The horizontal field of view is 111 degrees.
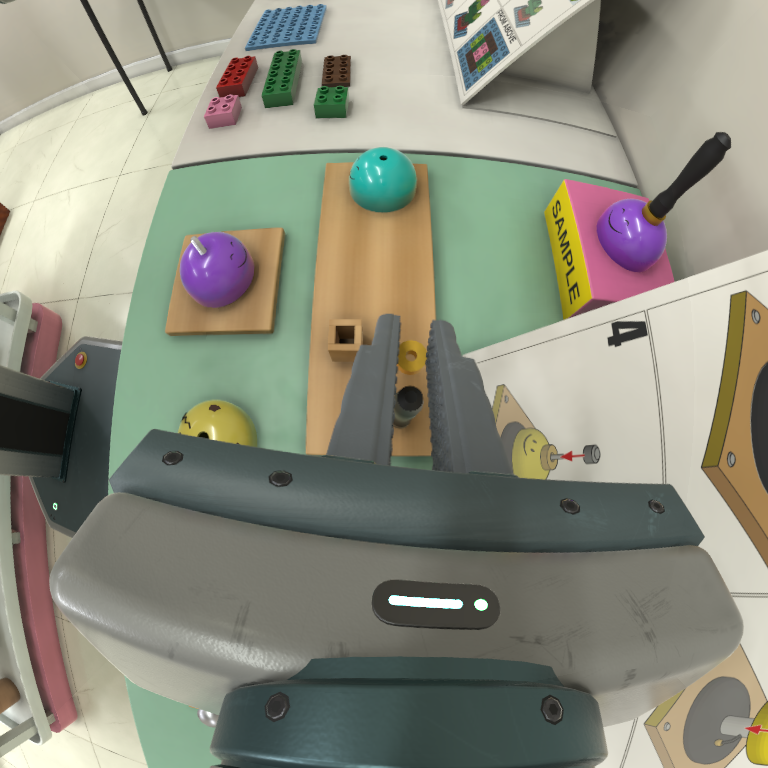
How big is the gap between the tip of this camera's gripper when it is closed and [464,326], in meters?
0.096

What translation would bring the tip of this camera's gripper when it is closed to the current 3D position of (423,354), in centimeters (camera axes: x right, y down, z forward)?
(0.5, 0.8, 0.0)

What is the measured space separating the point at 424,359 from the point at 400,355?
1.3 cm

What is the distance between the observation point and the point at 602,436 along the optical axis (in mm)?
177

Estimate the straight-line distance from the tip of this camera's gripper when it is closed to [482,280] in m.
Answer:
0.125

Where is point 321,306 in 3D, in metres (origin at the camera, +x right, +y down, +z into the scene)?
(-0.045, -0.056, 0.282)

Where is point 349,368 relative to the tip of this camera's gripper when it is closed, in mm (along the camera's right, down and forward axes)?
(-39, 13, 66)

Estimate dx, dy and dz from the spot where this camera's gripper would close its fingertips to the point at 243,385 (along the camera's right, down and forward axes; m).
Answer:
(-0.118, 0.025, 0.070)

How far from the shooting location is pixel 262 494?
6.8 cm

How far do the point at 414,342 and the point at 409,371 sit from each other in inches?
0.63

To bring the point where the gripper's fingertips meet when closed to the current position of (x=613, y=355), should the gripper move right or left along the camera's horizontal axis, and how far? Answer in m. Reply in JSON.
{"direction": "right", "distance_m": 0.101}

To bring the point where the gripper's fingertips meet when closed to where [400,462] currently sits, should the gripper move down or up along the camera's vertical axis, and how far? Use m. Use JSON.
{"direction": "down", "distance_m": 0.078}

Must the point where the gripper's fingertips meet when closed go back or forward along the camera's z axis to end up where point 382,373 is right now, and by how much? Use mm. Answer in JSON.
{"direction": "back", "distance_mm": 67}

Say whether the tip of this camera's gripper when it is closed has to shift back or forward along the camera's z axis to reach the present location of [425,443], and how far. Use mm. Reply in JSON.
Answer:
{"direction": "forward", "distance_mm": 56}

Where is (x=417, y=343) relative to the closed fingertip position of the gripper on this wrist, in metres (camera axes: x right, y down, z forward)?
(0.002, 0.003, 0.001)

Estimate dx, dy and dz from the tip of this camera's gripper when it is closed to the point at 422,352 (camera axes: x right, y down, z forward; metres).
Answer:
(0.005, 0.007, 0.000)

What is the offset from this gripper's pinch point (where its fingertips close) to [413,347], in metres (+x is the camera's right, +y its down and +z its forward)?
(0.000, 0.005, 0.001)

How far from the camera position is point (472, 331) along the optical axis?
289 mm

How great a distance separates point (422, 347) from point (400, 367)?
0.016 metres

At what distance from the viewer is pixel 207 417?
0.793 ft
